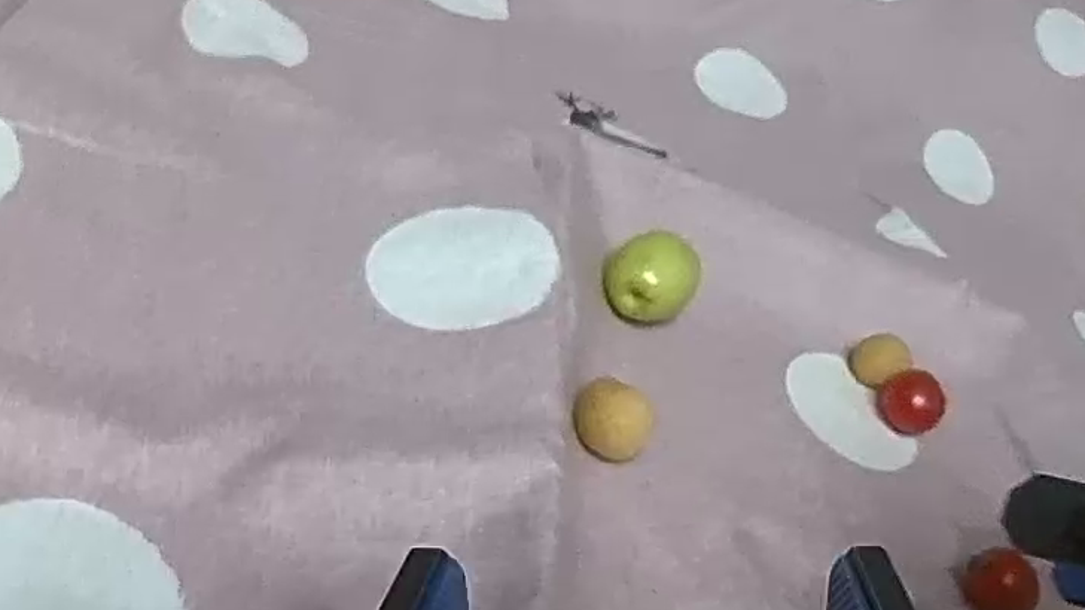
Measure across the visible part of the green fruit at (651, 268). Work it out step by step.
Actual size ≈ 3.7 cm
Endpoints: (651, 231), (651, 323)
Size in the image = 323 − 231 = 92 px
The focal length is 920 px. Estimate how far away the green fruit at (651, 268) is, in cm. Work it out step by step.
Distance = focal length × actual size ÷ size in the image = 920 × 3.7 ÷ 92 = 37.0 cm
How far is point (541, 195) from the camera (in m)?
0.360
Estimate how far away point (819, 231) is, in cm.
45.5
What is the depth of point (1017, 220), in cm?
70.0
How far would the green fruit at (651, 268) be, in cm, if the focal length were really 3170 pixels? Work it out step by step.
Distance = focal length × actual size ÷ size in the image = 3170 × 3.7 ÷ 92 = 127.5 cm
